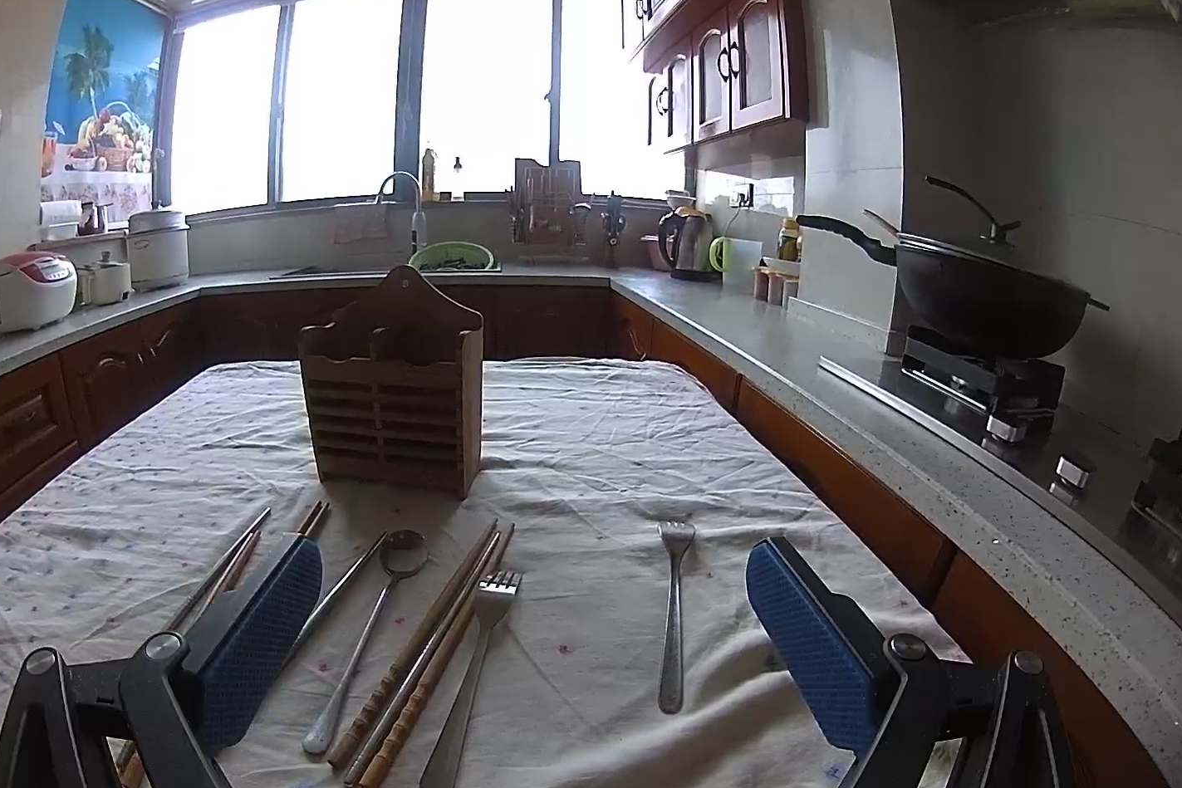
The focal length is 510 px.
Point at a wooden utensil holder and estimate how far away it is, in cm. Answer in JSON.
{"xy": [393, 372], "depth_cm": 39.4}
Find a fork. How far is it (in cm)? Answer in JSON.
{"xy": [494, 594], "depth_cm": 29.5}
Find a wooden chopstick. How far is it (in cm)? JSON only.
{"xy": [351, 740], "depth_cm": 18.9}
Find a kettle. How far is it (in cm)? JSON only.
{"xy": [684, 230], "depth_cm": 161.5}
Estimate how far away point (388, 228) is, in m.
2.01
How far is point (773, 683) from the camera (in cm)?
21.9
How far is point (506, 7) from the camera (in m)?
1.92
